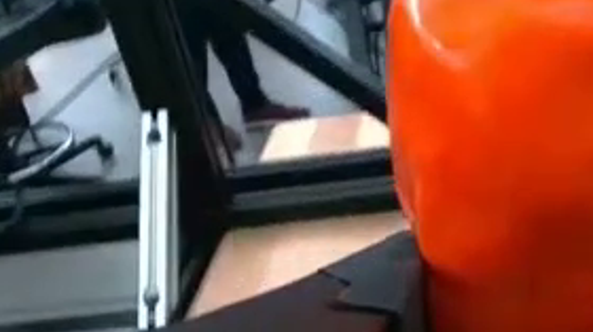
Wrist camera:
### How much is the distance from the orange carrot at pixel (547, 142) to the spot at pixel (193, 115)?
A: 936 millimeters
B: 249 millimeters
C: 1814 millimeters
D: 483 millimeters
D

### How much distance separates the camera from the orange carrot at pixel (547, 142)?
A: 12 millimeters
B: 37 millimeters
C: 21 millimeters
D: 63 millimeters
D

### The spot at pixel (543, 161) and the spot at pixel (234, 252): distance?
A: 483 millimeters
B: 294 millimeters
A

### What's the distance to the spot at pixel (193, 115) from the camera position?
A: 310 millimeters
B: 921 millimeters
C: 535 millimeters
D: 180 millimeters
C

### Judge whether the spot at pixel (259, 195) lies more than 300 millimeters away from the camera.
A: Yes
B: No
A

